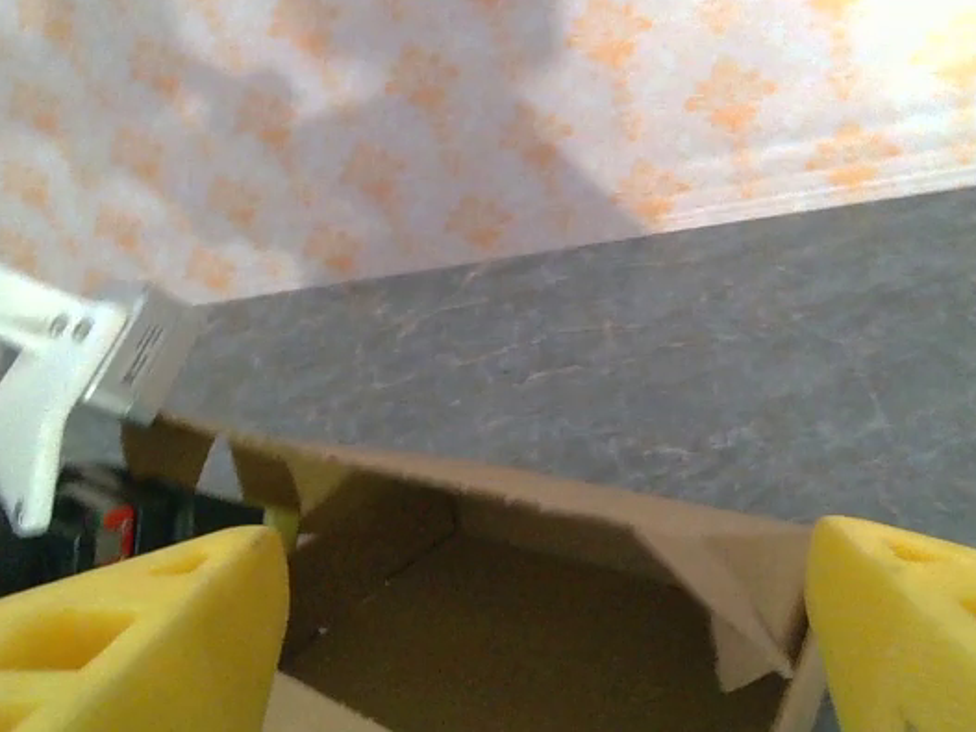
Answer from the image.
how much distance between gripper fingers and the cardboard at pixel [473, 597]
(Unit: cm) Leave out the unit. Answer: 26.1
